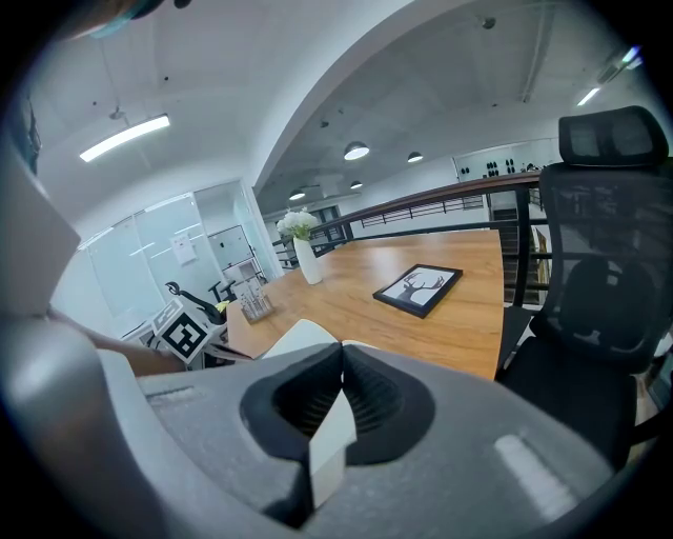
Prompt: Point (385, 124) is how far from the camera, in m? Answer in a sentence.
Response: The camera is separated from point (385, 124) by 3.292 m.

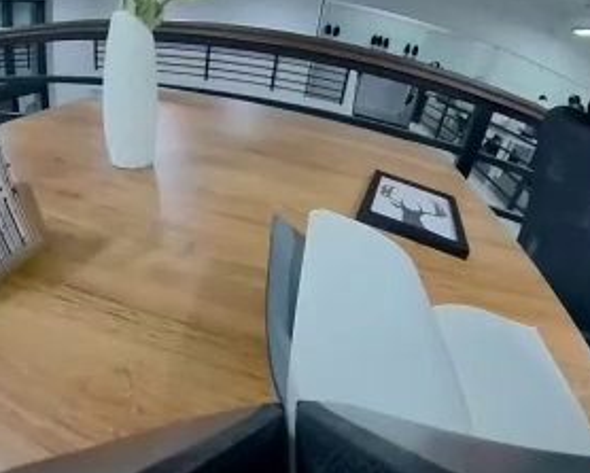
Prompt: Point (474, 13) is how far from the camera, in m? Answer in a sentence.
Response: The camera is separated from point (474, 13) by 4.764 m.

